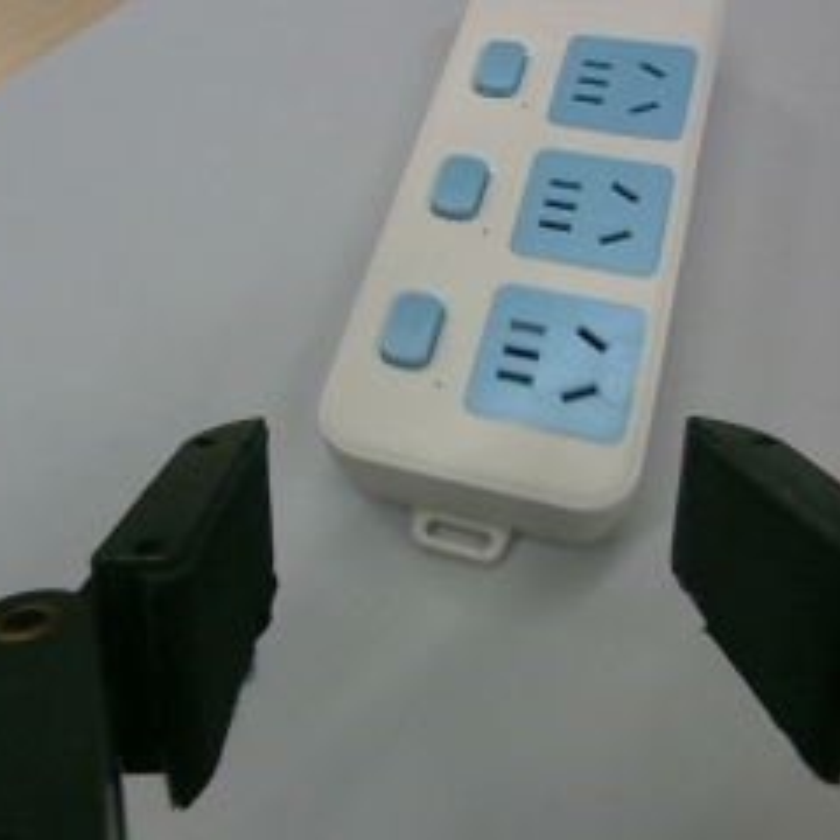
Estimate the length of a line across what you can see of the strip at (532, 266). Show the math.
Real size ≈ 7.1 cm
Edges: (378, 238), (674, 292)
Size in pixels = sqrt((674 - 378)^2 + (292 - 238)^2) = 301 px
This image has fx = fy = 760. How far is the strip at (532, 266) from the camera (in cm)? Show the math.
Distance = focal length * real size / size in pixels = 760 * 7.1 / 301 = 17.9 cm
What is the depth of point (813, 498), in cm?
8.0
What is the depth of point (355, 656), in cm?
17.6
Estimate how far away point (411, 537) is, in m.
0.186
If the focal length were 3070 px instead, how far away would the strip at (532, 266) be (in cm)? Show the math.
Distance = focal length * real size / size in pixels = 3070 * 7.1 / 301 = 72.4 cm
